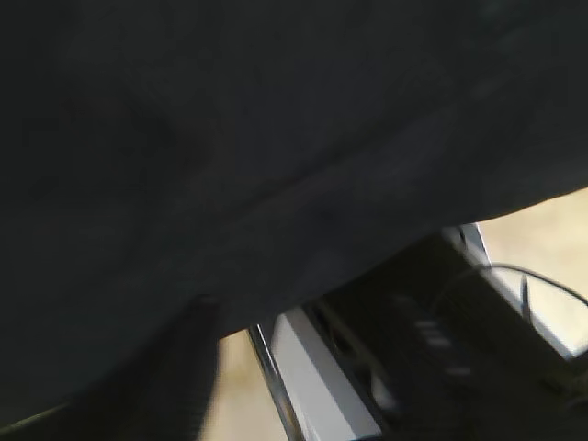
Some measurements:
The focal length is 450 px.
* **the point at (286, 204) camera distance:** 12 in
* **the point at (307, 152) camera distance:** 12 in
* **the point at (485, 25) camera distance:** 12 in
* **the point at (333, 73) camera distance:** 12 in
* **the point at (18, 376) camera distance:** 11 in
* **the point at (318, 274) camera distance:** 12 in
